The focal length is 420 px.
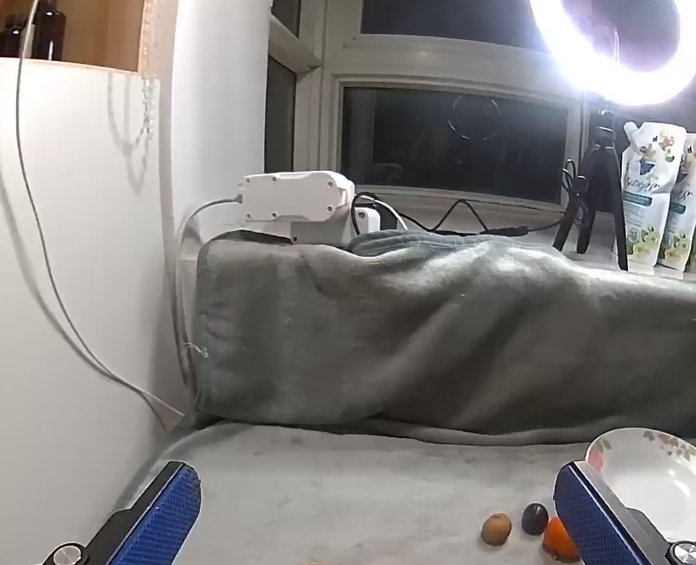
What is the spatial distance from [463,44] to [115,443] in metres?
1.14

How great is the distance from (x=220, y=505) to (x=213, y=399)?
117 millimetres

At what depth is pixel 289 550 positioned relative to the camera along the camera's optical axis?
0.29 m

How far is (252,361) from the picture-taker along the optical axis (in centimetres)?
43.4

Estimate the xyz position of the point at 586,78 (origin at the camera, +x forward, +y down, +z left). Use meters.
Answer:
(0.410, -0.259, -0.278)

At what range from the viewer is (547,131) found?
1049mm

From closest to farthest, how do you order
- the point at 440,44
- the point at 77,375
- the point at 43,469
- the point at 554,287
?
the point at 43,469
the point at 77,375
the point at 554,287
the point at 440,44

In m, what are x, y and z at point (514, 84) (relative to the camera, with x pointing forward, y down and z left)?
(0.985, -0.547, -0.430)

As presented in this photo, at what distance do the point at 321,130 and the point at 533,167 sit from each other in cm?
59.6

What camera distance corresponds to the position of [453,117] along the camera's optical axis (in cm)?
108.4

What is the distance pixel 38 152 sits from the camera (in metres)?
0.24

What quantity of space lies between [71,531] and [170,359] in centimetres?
23.3

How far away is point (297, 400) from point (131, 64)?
0.40 metres

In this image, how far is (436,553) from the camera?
11.18 inches

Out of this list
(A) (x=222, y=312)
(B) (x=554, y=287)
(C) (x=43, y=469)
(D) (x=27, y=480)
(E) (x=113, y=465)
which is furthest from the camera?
(A) (x=222, y=312)

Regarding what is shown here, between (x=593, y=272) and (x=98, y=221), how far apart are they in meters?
0.48

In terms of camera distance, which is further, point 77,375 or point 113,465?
point 113,465

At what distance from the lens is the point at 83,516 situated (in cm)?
27.0

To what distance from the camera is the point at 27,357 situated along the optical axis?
9.34 inches

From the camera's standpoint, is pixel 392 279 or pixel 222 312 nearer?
pixel 392 279

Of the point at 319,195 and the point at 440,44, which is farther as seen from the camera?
the point at 440,44

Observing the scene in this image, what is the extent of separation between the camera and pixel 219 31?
1.543 feet

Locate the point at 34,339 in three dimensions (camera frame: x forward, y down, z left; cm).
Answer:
(24.6, 3.2, 23.2)
